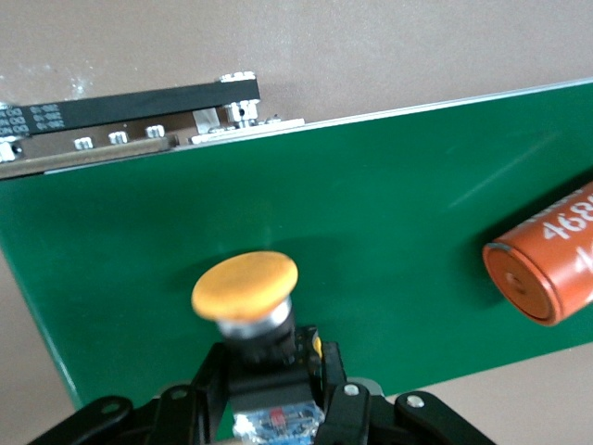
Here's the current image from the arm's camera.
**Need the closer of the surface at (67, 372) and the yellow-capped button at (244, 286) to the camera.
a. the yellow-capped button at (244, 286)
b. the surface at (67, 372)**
a. the yellow-capped button at (244, 286)

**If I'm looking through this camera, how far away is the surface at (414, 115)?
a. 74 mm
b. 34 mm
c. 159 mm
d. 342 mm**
c. 159 mm

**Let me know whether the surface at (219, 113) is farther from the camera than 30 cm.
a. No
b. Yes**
a. No

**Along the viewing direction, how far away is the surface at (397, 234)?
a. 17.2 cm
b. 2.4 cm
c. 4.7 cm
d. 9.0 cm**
a. 17.2 cm

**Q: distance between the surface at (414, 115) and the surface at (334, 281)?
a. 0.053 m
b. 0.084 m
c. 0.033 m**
b. 0.084 m

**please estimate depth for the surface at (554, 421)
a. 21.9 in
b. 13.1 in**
b. 13.1 in

